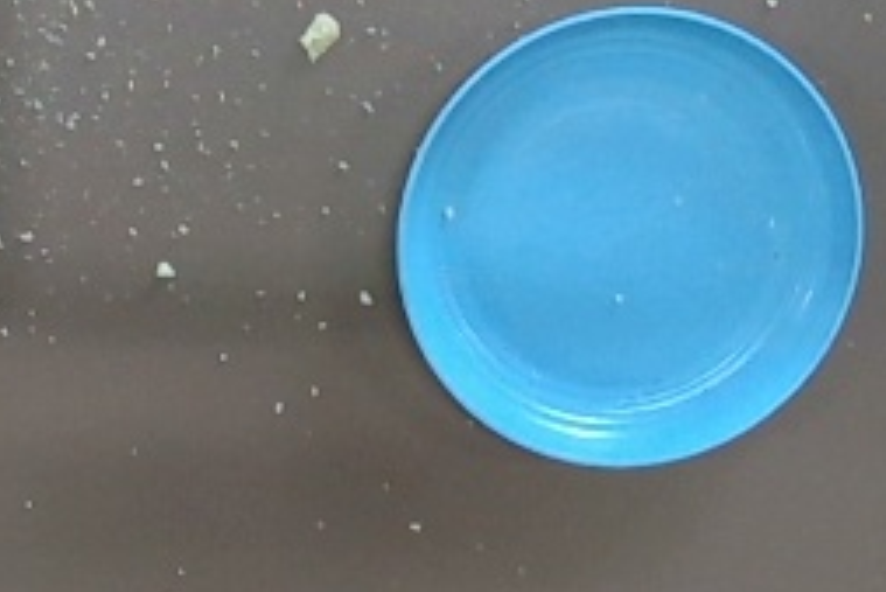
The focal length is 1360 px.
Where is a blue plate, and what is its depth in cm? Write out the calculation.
Position in the image: (628, 215)
Endpoints: (400, 236), (859, 236)
Apparent size = 859 − 400 = 459 px
Actual size ≈ 19.6 cm
Distance from the camera = focal length × actual size ÷ apparent size = 1360 × 19.6 ÷ 459 = 58.1 cm
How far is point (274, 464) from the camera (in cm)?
61.4
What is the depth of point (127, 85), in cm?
58.3
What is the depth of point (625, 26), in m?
0.563
